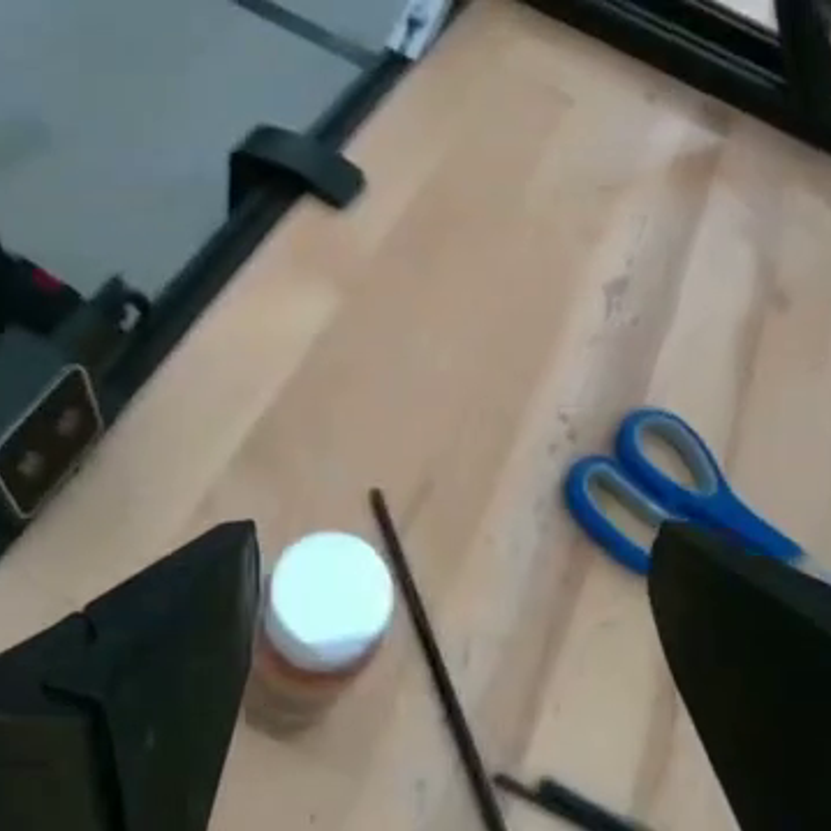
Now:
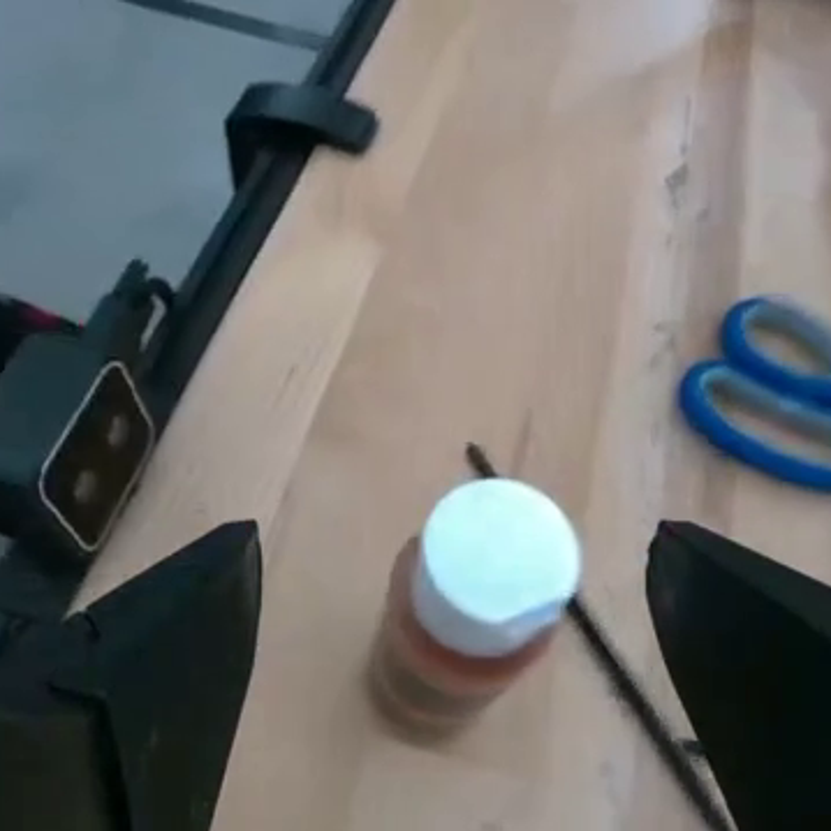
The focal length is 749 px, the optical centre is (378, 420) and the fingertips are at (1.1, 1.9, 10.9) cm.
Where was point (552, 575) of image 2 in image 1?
[368, 615]
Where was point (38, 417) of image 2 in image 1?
[1, 401]
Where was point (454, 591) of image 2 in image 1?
[286, 615]
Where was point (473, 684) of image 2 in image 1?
[301, 689]
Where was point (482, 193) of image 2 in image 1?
[440, 266]
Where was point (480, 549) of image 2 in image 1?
[314, 586]
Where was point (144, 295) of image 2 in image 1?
[118, 305]
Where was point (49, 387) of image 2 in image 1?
[15, 378]
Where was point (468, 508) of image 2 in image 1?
[315, 553]
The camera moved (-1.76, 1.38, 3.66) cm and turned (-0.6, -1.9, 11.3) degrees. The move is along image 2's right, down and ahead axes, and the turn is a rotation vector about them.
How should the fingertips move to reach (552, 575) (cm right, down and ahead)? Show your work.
Same point in image 1: (368, 615)
Lens distortion: small
Corrected for the turn = (368, 615) rotated by (0.6, 1.9, -11.3) degrees = (430, 603)
Shift in x = 430 - 552 = -122 px
Pixels from centre = 430 - 378 = 52 px
Depth = (focal length * move right - pixels from centre * move ahead) / shift = (749 * (-1.76) - 52 * 3.66) / (-122) = (-1318.24 - 190.32) / (-122) = -1508.56 / (-122) = 12.4 cm
Right of the camera = (x - centre x) * depth / focal length = (552 - 378) * 12.4 / 749 = 2.9 cm
Down from the camera = (y - centre y) * depth / focal length = (575 - 420) * 12.4 / 749 = 2.6 cm
Offset = (right, down, depth) - fingertips = (2.9, 2.6, 12.4) - (1.1, 1.9, 10.9) = (1.8, 0.7, 1.5) cm
Is that point where the fingertips would close? maybe
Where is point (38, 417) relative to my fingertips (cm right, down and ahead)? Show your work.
Same point in image 1: (1, 401)
Lens distortion: small
Corrected for the turn = (1, 401) rotated by (0.6, 1.9, -11.3) degrees = (34, 464)
Shift in y = 464 - 417 = 47 px
Pixels from centre = 464 - 420 = 44 px
Depth = (focal length * move down - pixels from centre * move ahead) / shift = (749 * 1.38 - 44 * 3.66) / 47 = (1033.62 - 161.04) / 47 = 872.58 / 47 = 18.6 cm
Right of the camera = (x - centre x) * depth / focal length = (38 - 378) * 18.6 / 749 = -8.4 cm
Down from the camera = (y - centre y) * depth / focal length = (417 - 420) * 18.6 / 749 = -0.1 cm
Offset = (right, down, depth) - fingertips = (-8.4, -0.1, 18.6) - (1.1, 1.9, 10.9) = (-9.5, -2.0, 7.7) cm
Is that point where the fingertips would close? no
